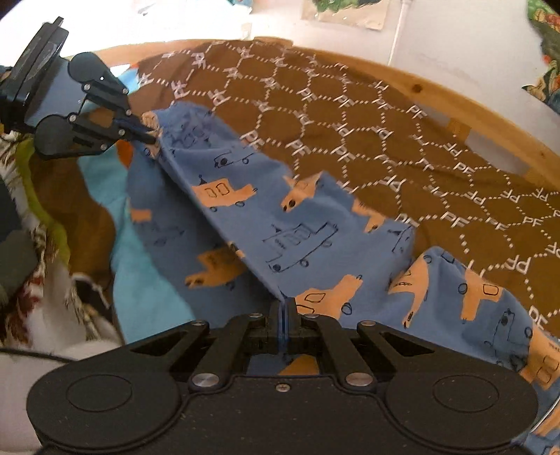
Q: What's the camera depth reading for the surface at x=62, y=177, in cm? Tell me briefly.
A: Somewhere near 21.9 cm.
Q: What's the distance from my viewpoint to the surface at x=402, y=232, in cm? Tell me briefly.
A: Around 23.9 cm.
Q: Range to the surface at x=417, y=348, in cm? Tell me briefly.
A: 6.9 cm.
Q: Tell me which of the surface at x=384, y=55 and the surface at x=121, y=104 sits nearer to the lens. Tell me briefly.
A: The surface at x=121, y=104.
